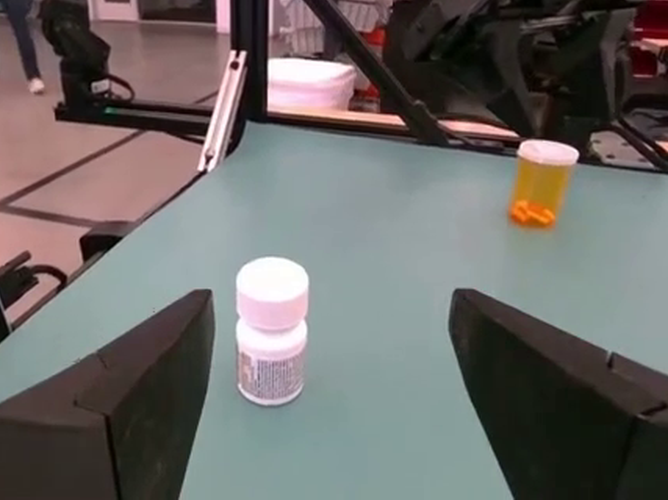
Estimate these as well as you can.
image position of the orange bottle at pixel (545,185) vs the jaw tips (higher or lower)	higher
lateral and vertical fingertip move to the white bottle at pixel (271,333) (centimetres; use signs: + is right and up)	(-1.6, -7.5)
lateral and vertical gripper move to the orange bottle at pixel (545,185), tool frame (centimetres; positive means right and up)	(20.5, -6.2)
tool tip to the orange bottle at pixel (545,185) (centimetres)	37.1
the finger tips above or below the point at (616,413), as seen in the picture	above
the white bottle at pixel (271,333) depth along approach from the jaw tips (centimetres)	10.5
